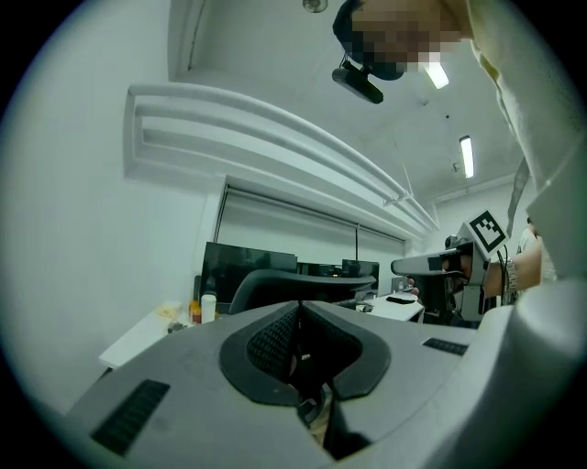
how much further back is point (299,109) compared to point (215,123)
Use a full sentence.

The extra depth of point (299,109) over point (215,123) is 69.9 cm.

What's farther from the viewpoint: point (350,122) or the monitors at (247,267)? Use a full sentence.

Of point (350,122) and the monitors at (247,267), the one with the larger depth is point (350,122).

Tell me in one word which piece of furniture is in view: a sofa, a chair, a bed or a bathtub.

Chair

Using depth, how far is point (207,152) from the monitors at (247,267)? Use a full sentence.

The 3D distance between point (207,152) and the monitors at (247,267) comes to 101.2 cm.

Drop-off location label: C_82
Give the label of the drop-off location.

The drop-off location is labelled C_82.

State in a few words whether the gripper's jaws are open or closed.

Partly open

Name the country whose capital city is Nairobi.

Kenya

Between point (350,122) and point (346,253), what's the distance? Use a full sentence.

From point (350,122) to point (346,253) it is 202.1 cm.

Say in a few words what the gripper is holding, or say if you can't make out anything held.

Nothing clearly held

